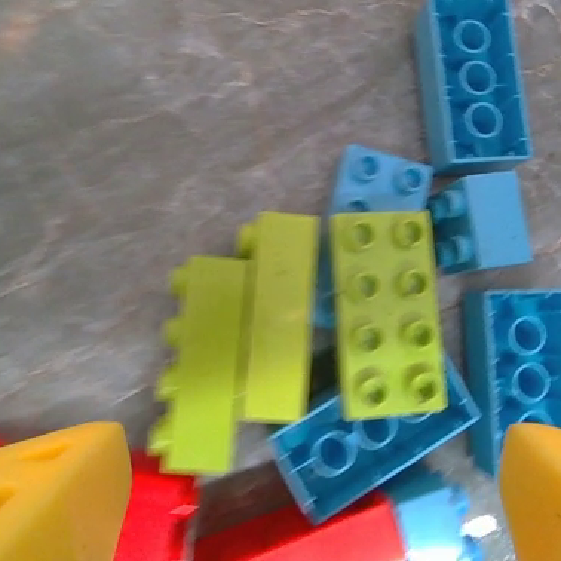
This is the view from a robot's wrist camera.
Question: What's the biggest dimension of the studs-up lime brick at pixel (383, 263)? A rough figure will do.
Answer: 6 cm

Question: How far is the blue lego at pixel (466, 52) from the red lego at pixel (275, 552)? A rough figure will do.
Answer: 18 cm

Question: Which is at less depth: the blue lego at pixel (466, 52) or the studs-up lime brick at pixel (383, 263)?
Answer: the studs-up lime brick

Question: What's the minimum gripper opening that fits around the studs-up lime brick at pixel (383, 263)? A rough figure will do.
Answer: 3 cm

